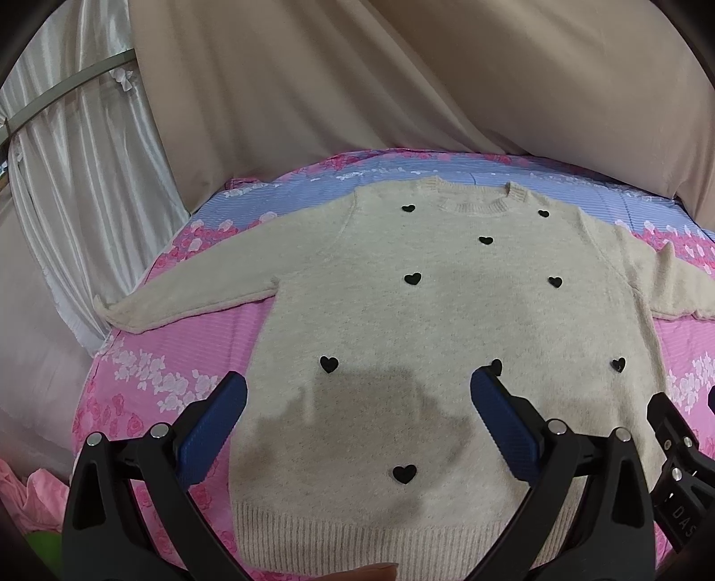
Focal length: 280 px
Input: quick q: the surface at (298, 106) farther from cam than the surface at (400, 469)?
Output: yep
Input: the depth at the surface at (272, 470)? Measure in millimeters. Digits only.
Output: 210
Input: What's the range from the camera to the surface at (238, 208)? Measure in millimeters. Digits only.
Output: 512
